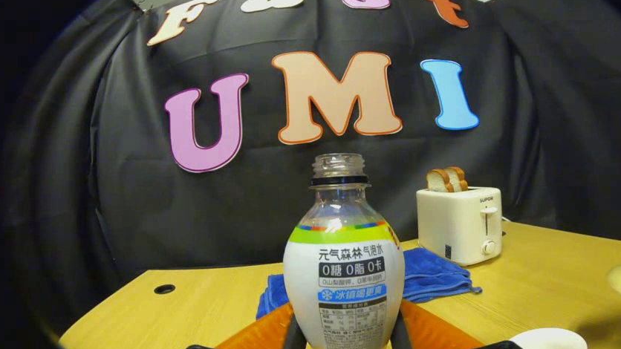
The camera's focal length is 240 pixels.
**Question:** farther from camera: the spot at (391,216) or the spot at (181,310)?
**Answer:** The spot at (391,216)

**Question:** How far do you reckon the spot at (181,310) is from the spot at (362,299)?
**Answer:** About 0.408 metres

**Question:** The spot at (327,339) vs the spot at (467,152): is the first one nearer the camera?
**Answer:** Yep

